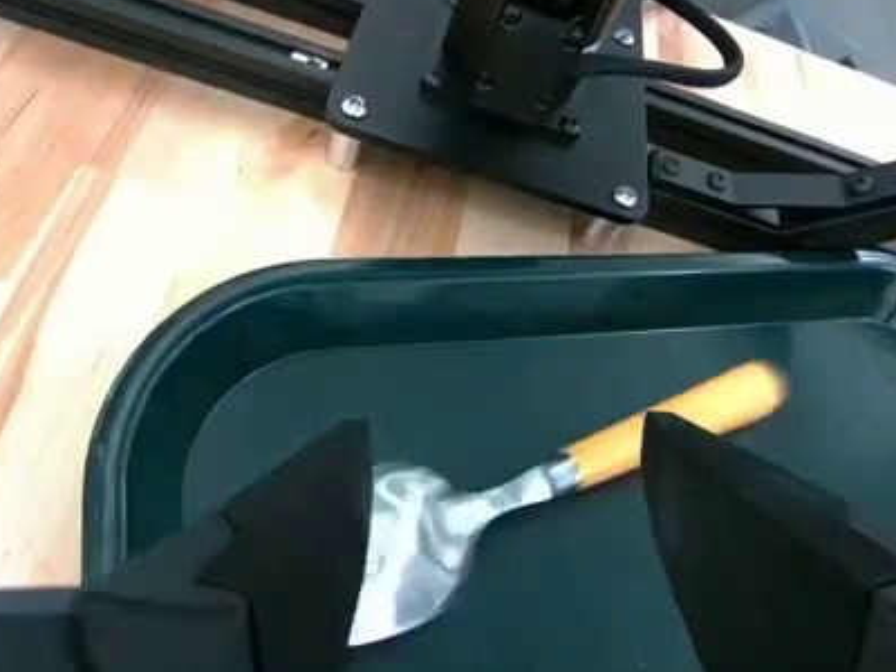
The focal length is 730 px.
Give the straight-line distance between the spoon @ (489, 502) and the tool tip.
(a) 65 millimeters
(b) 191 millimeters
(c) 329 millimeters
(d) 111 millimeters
(d)
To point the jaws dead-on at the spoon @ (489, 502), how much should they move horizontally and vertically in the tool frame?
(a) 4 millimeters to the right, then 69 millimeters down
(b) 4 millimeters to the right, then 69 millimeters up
(a)
